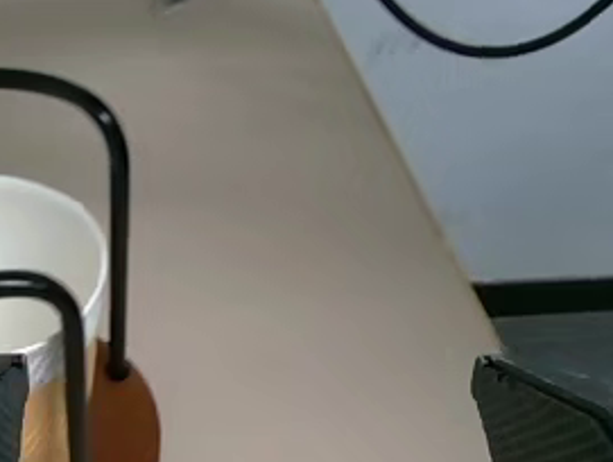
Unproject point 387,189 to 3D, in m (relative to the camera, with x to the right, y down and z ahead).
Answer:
(0.036, -0.019, 0.428)

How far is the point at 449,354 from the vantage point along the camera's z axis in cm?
35.9

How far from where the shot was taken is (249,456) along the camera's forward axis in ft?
1.012

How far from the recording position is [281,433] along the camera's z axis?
31.8 centimetres

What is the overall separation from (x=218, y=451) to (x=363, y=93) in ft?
0.780

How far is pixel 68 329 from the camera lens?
0.209m

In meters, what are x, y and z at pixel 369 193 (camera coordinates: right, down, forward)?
(0.028, -0.016, 0.425)

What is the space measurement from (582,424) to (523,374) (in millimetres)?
13

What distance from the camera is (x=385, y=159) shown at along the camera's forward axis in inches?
17.52

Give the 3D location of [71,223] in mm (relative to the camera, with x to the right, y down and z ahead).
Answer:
(-65, -2, 244)

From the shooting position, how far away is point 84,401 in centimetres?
23.0

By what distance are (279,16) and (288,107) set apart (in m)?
0.089

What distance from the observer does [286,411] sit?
0.325 metres

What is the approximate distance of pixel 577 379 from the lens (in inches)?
3.62

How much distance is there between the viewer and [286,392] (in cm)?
33.1

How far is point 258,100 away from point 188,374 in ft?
0.599
